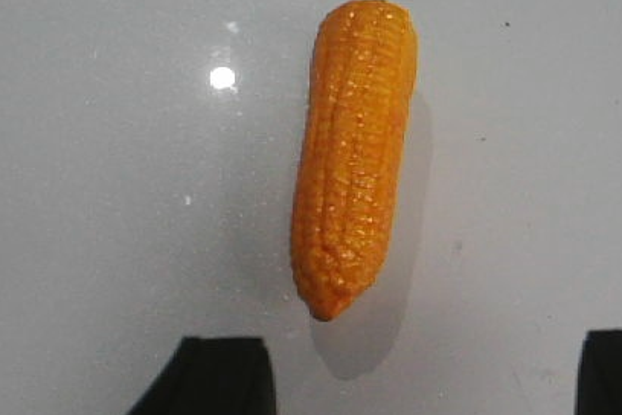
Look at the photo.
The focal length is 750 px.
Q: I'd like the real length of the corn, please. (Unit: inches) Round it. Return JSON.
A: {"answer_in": 5}
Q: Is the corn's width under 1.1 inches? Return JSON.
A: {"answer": false}
